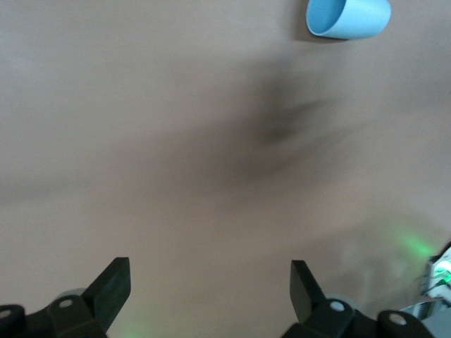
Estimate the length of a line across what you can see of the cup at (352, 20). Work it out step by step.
True size ≈ 13.0 cm
Edges: (306, 20), (389, 20)
Apparent size = 389 − 306 = 83 px
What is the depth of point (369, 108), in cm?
52.7
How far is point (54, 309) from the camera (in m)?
0.101
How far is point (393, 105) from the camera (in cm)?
54.4
